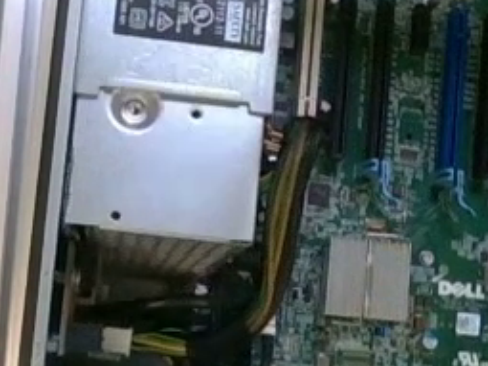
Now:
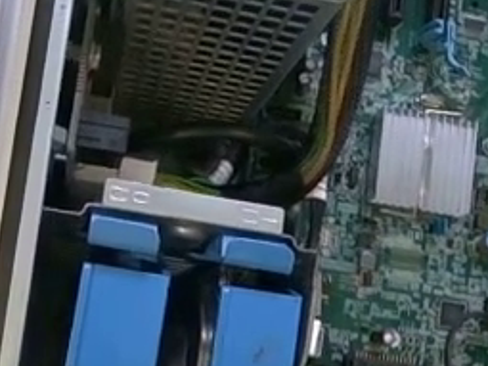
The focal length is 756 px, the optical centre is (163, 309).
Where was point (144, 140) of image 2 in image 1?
[124, 310]
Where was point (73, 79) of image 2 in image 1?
[60, 297]
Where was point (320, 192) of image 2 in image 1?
[269, 329]
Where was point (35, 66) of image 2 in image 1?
[28, 318]
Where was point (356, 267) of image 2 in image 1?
out of view
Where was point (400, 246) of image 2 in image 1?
[351, 348]
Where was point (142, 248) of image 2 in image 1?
out of view
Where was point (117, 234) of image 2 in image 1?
out of view
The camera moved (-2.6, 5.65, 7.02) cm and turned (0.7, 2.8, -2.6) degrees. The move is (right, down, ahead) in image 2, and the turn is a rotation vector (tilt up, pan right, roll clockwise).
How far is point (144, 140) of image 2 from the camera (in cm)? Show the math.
Same point in image 1: (124, 310)
Lens distortion: small
Without the rotation = (124, 310) rotated by (-0.7, -2.8, 2.6) degrees = (87, 317)
Disparity in y = 317 − 140 = 177 px
Pixels from centre = 317 − 309 = 8 px
Depth = (focal length × move down − pixels from centre × move ahead) ÷ disparity = (756 × 5.65 − 8 × 7.02) ÷ 177 = (4271.4 − 56.16) ÷ 177 = 4215.24 ÷ 177 = 23.8 cm
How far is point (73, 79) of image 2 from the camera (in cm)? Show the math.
Same point in image 1: (60, 297)
Lens distortion: small
Without the rotation = (60, 297) rotated by (-0.7, -2.8, 2.6) degrees = (23, 301)
Disparity in y = 301 − 79 = 222 px
Pixels from centre = 301 − 309 = -8 px
Depth = (focal length × move down − pixels from centre × move ahead) ÷ disparity = (756 × 5.65 − (-8) × 7.02) ÷ 222 = (4271.4 − (-56.16)) ÷ 222 = 4327.56 ÷ 222 = 19.5 cm
